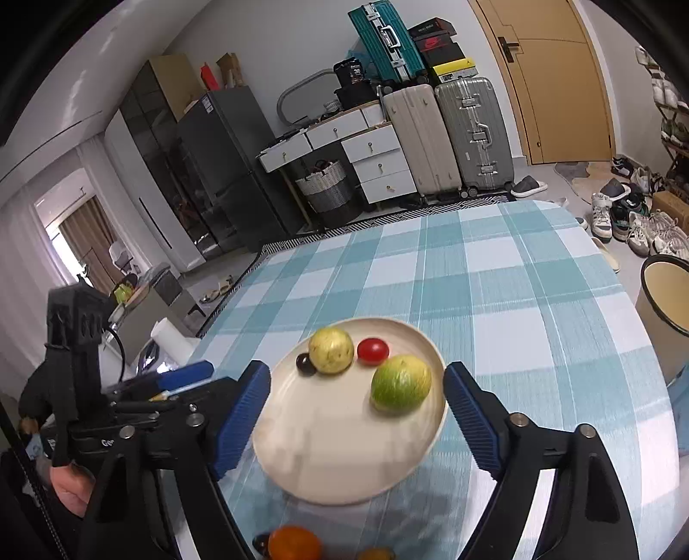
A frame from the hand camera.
**Question:** is the small red tomato at (371, 350) more than 6 cm across
**Answer:** no

**Question:** Relative to the photo, should the small red tomato at (371, 350) be pushed down or up so it arrives at the plate at (321, 442)?
**Answer:** down

